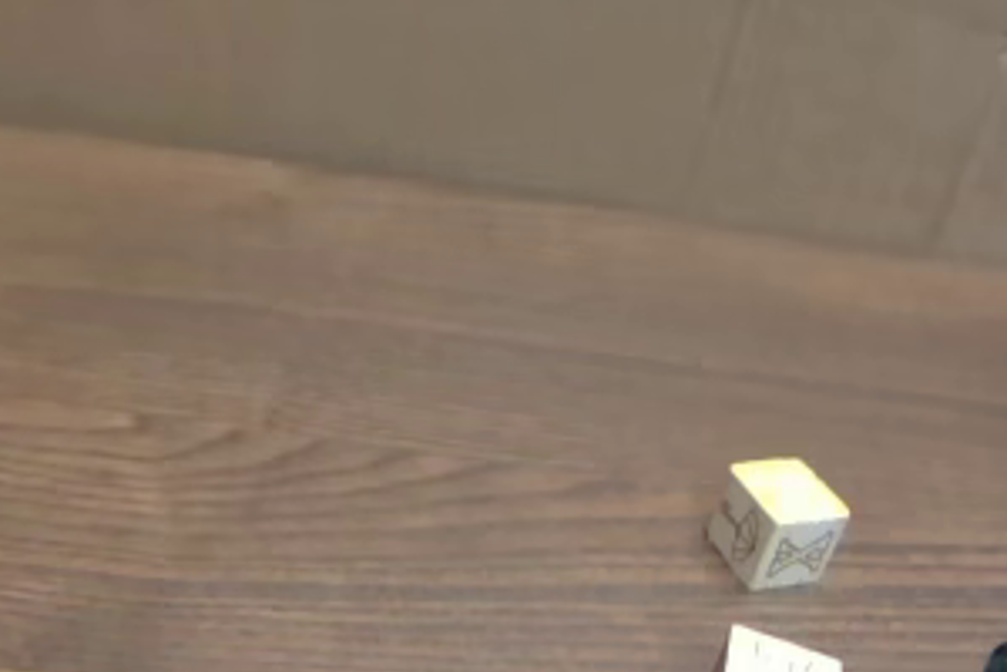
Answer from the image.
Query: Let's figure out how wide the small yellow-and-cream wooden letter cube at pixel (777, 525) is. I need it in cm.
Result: 4.3 cm
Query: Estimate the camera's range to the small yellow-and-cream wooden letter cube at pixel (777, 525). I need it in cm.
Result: 34.9 cm
